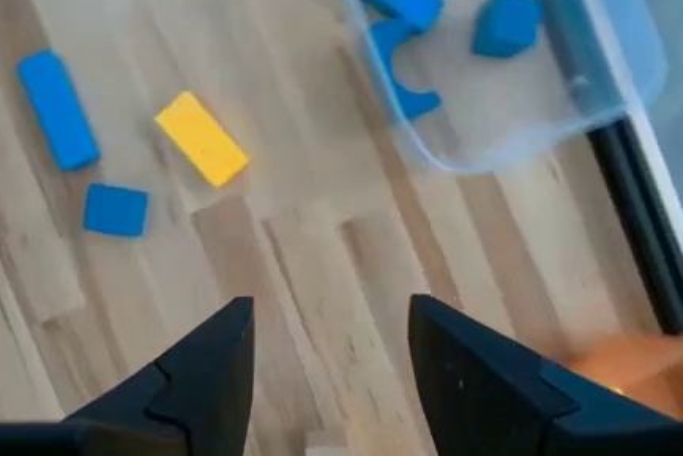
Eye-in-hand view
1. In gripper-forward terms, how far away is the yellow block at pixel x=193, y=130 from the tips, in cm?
24.0
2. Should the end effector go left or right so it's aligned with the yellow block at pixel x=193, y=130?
left
